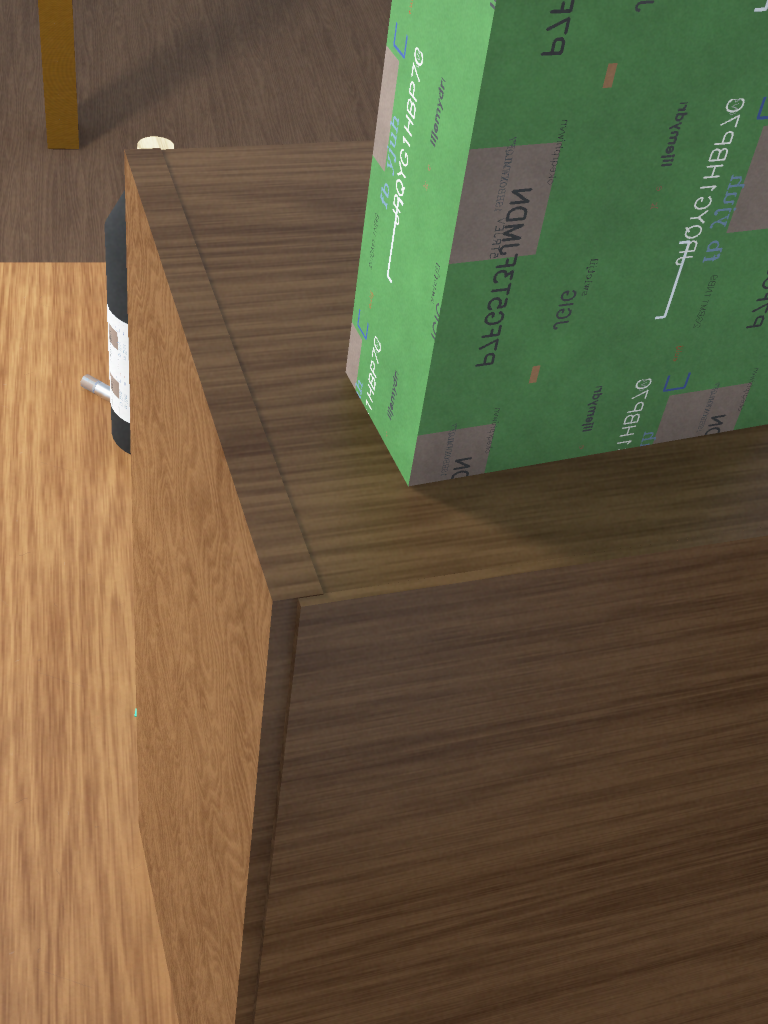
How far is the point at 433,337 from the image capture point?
0.399 m

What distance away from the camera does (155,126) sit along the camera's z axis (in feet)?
10.033

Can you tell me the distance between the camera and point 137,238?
57.6cm

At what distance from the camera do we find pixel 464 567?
417mm

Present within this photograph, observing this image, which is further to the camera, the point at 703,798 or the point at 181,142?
the point at 181,142

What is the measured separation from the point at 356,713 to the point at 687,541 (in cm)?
12.8

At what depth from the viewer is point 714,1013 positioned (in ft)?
2.576

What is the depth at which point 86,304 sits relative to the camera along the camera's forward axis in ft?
4.658

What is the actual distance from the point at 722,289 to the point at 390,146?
0.120 m

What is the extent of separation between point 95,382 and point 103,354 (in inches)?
2.62

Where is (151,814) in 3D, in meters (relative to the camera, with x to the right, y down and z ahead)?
(-0.155, 0.201, 0.857)

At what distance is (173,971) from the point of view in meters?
0.849

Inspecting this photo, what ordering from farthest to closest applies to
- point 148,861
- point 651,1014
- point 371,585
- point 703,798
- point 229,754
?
point 148,861
point 651,1014
point 703,798
point 229,754
point 371,585

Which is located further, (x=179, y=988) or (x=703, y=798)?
(x=179, y=988)

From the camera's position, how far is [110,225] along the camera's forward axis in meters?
1.102

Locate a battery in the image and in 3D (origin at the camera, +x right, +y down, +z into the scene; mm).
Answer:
(96, 387), at (-290, -126, 1302)

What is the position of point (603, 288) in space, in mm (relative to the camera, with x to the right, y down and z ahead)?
(70, -71, 409)

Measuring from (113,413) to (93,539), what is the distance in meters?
0.140
